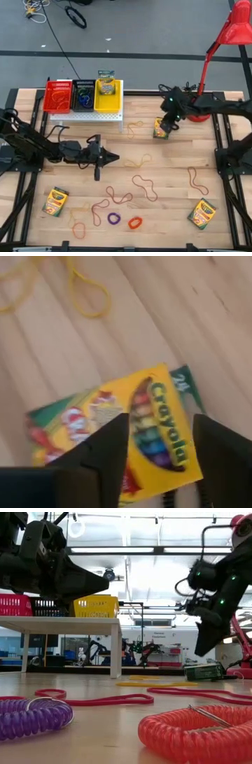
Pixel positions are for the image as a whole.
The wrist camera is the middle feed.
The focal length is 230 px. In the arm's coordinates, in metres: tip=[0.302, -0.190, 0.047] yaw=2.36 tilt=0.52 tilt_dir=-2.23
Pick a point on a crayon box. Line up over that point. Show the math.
Crayon box: at (140, 435)
Going straight down, the gripper lands at: (164, 421)
Gap right in the image: about -0.014 m
Gap up in the image: about -0.008 m
Image right, in the arm's axes = (cos(yaw), sin(yaw)) = (cos(2.36), sin(2.36)) = (-0.710, 0.704)
Image up, in the arm's axes = (-sin(yaw), cos(yaw)) = (-0.704, -0.710)
Move = gap right * image right + gap up * image up = -0.014 * (-0.710, 0.704) + (-0.008) * (-0.704, -0.710) = (0.016, -0.004) m
Target = tip + move = (0.302, -0.190) + (0.016, -0.004) = (0.318, -0.194) m
Length of the move = sqrt(0.016^2 + (-0.004)^2) = 0.016 m
Lined up already (within 0.02 m)? 0.016 < 0.02, so yes
